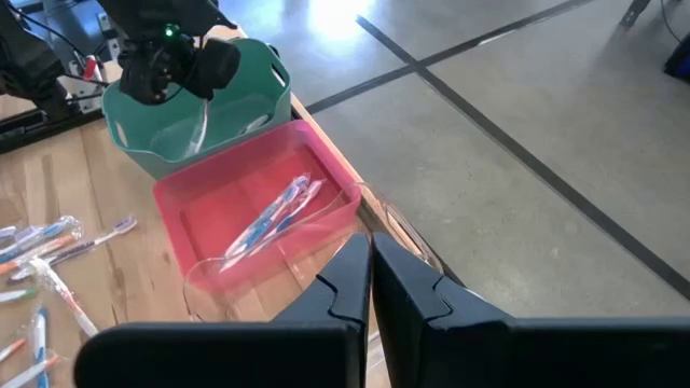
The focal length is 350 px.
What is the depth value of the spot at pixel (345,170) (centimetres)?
52.6 centimetres

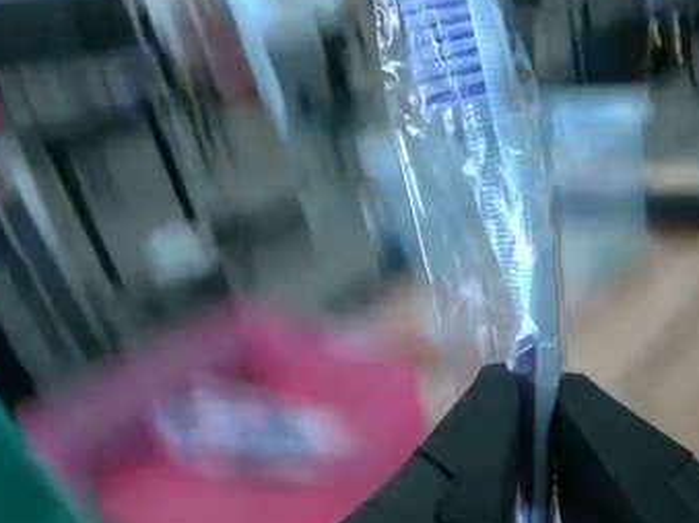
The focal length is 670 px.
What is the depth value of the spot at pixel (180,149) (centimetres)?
334.2 centimetres

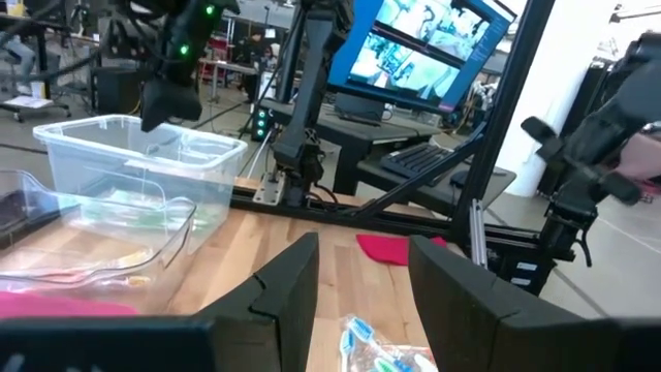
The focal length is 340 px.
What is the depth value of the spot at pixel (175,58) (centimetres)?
41.1 centimetres

